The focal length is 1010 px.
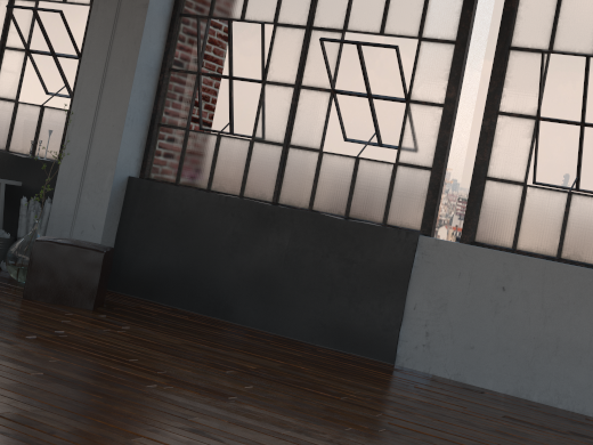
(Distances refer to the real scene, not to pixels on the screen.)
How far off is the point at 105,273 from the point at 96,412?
9.59ft

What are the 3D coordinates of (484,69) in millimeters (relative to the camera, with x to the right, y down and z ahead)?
(6678, -5463, 35434)

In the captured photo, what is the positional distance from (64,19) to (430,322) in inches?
158

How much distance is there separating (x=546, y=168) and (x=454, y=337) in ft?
4.21

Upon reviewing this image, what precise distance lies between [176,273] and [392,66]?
7.55 feet

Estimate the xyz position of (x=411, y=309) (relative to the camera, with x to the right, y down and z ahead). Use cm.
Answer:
(77, 59, 681)

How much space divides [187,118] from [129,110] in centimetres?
45

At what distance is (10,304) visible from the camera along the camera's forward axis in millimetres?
6479

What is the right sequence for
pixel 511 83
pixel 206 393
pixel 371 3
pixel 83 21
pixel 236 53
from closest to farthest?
pixel 206 393
pixel 511 83
pixel 371 3
pixel 236 53
pixel 83 21

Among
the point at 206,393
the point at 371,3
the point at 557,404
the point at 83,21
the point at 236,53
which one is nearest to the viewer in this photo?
the point at 206,393

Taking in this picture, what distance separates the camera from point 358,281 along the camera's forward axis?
7.00m

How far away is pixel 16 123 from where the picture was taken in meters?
8.94

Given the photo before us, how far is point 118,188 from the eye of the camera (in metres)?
8.01

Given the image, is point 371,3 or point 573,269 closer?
point 573,269

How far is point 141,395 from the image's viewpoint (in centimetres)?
456

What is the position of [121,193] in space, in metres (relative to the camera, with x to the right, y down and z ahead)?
(-1.36, -0.23, 8.05)

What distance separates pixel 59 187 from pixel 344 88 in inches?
98.2

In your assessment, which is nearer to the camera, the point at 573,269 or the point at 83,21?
the point at 573,269

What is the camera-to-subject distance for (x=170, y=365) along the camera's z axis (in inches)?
211

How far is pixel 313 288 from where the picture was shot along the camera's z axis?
23.6ft

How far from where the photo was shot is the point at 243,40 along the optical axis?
771cm

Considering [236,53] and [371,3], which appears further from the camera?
[236,53]

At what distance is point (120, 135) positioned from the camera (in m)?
7.94
